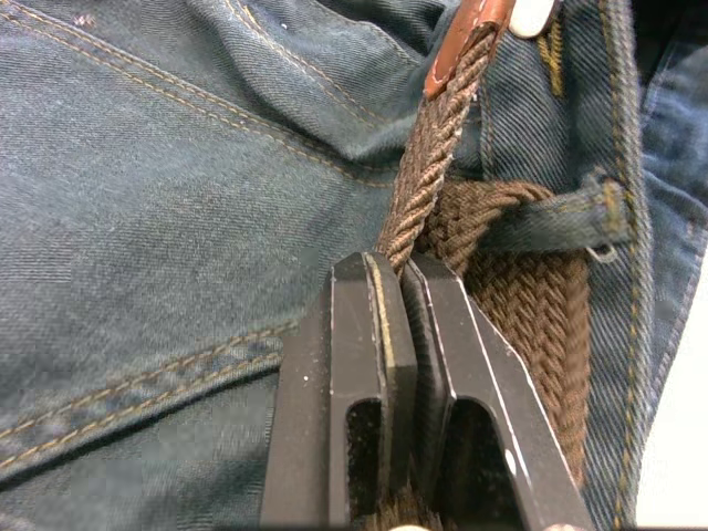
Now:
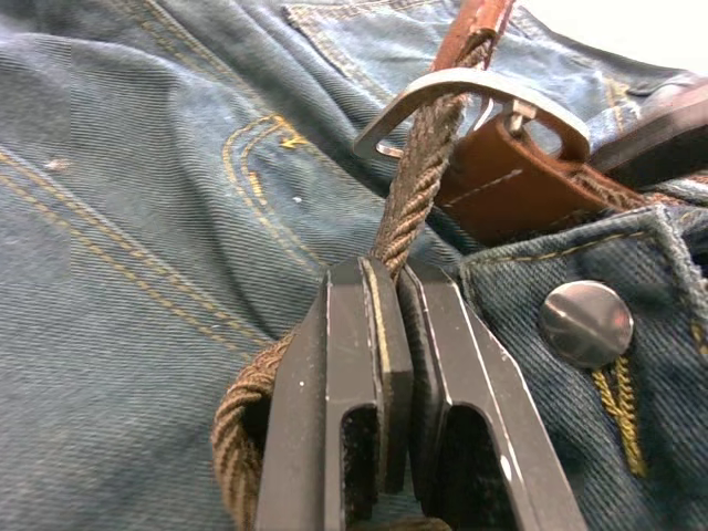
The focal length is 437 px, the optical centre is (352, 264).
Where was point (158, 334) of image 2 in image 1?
[203, 130]
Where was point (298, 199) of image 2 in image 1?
[285, 26]
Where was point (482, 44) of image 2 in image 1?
moved
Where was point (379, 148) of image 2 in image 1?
out of view
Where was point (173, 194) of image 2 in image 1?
[184, 34]
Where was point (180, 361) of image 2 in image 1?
[223, 144]
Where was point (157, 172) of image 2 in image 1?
[167, 18]
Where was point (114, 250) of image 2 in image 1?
[152, 79]
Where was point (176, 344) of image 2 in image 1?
[218, 135]
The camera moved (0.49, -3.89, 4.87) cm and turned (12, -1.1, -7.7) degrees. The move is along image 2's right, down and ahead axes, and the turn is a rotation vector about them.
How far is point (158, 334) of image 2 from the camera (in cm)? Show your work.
Match in image 1: (203, 130)
Lens distortion: small
With the camera's turn undone = (203, 130) rotated by (-12, 1.1, 7.7) degrees = (231, 209)
Shift in y = 209 − 334 = -125 px
Pixels from centre = 209 − 264 = -55 px
Depth = (focal length × move down − pixels from centre × move ahead) / shift = (437 × (-3.89) − (-55) × 4.87) / (-125) = (-1699.93 − (-267.85)) / (-125) = -1432.08 / (-125) = 11.5 cm
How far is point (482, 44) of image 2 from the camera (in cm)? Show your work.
Match in image 1: it moved, so can't triangulate
Estimated depth ≈ 8.9 cm
